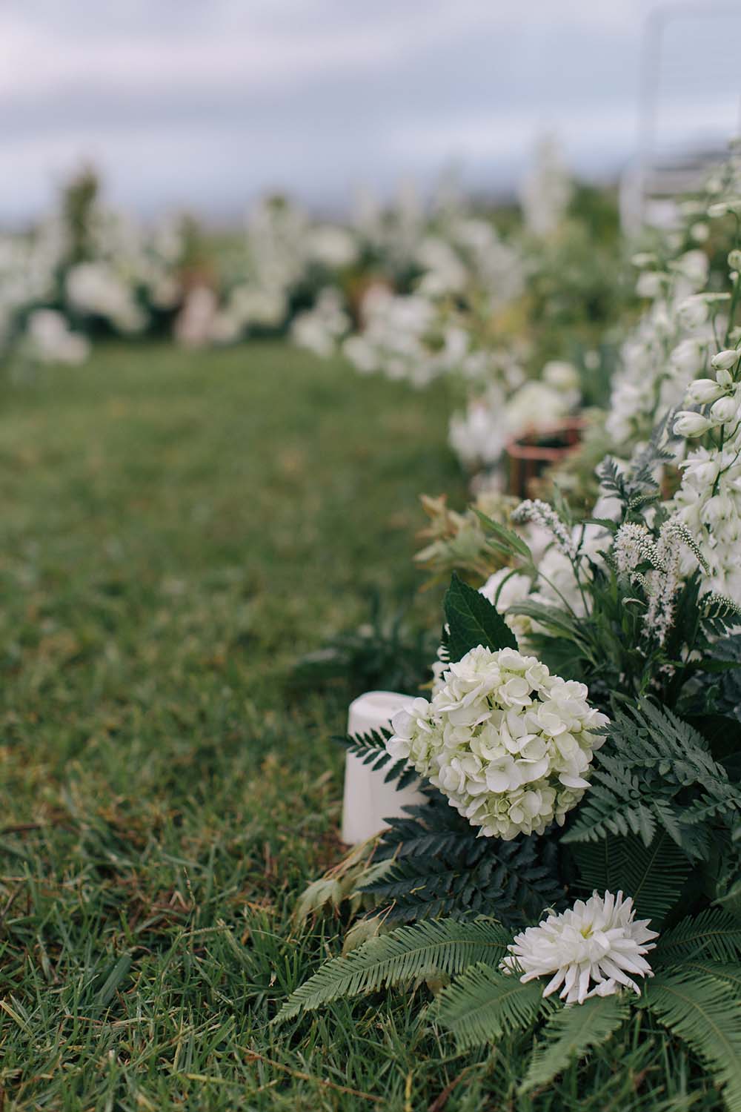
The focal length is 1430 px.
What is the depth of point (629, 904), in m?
1.165
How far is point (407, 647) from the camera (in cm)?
168.8
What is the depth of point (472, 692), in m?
1.139
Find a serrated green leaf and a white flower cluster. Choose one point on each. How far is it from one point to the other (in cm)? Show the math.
Serrated green leaf: at (473, 622), depth ≈ 123.7 cm
White flower cluster: at (502, 740), depth ≈ 114.0 cm
Difference in the image plane ≈ 9.2 cm
Depth difference = 123.7 − 114.0 = 9.7 cm
Distance = √(difference in the image plane² + depth difference²) = √(9.2² + 9.7²) = 13.4 cm
